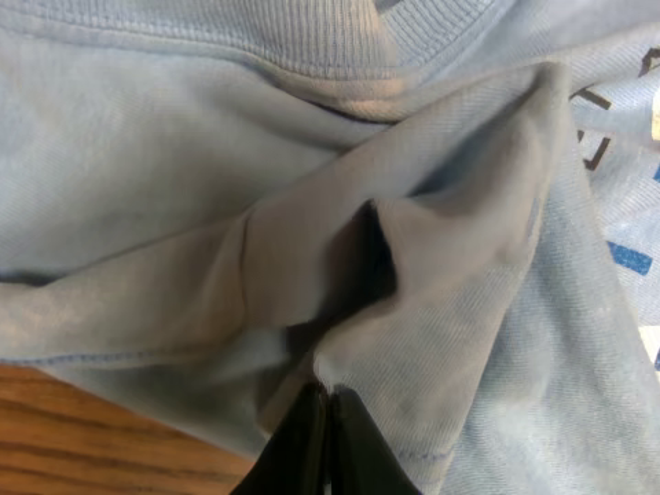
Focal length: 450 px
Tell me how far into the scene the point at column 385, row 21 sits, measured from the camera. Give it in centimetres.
Somewhere near 10.7 cm.
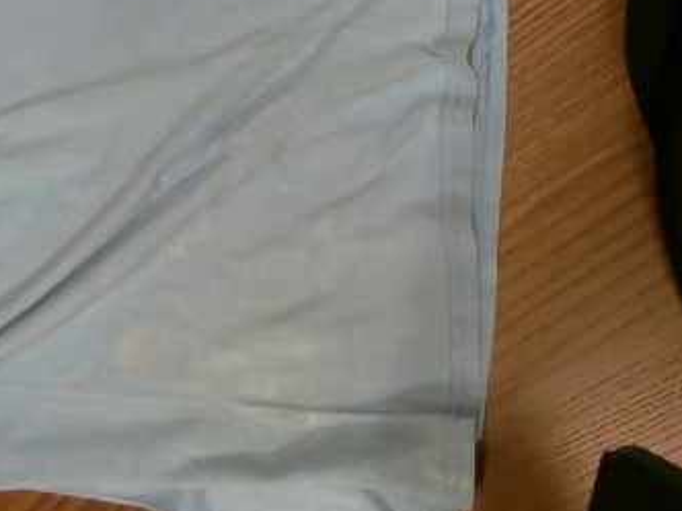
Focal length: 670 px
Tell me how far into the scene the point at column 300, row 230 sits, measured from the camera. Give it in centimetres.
Somewhere near 37.2 cm.
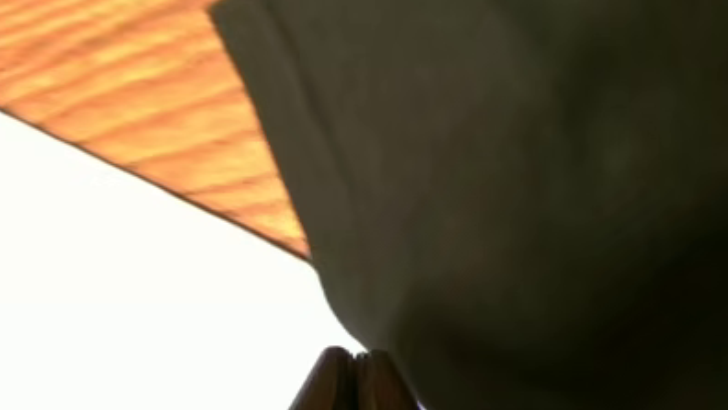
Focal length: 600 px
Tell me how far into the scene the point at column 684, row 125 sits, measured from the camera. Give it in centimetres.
Somewhere near 11.4 cm.
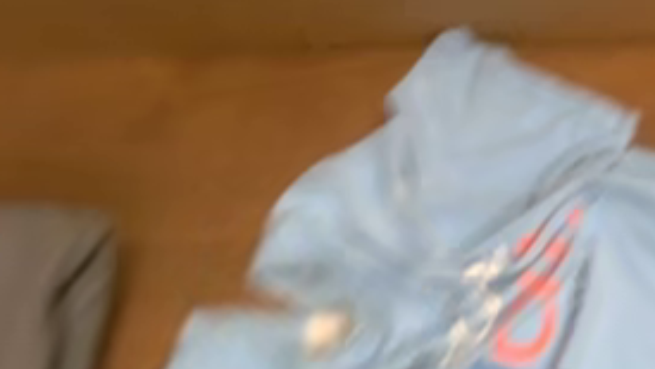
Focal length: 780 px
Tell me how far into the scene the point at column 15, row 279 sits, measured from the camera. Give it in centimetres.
Somewhere near 48.2 cm.
